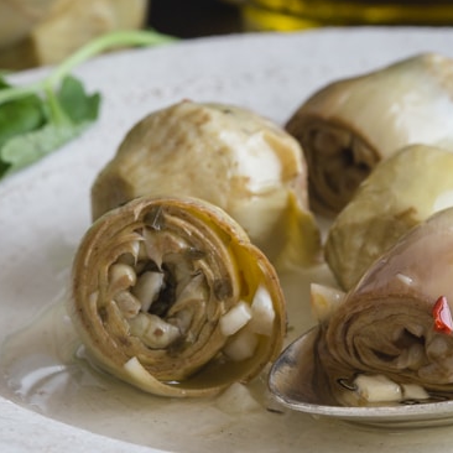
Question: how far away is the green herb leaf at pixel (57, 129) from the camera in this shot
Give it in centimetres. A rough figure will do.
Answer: 42 cm

